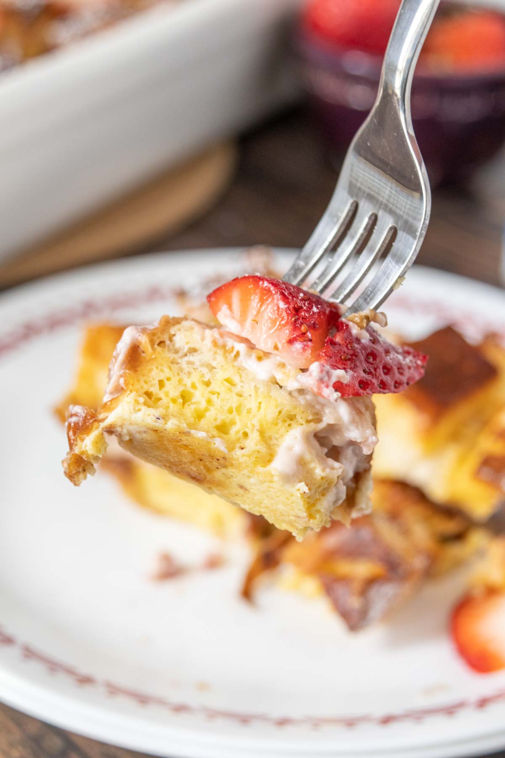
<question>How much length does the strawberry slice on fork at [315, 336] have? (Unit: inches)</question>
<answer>Roughly 1.5 in at its longest.</answer>
